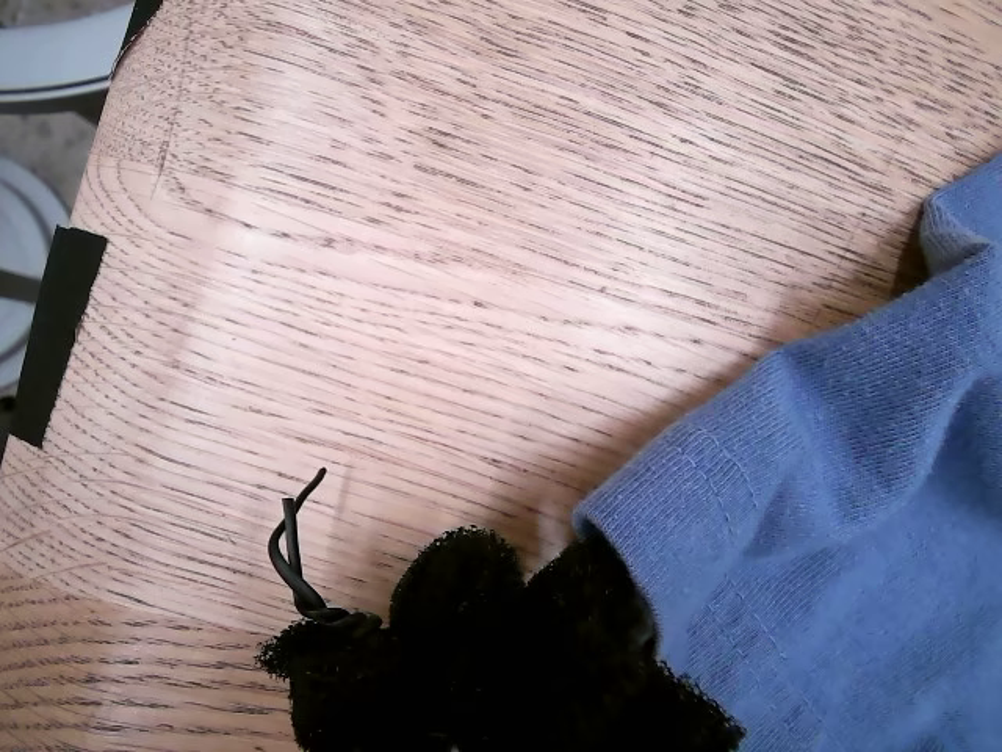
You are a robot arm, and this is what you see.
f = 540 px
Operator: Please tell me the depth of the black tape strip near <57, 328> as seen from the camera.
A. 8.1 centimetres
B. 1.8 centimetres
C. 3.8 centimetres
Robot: A.
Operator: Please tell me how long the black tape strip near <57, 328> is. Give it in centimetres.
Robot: 3.2 centimetres
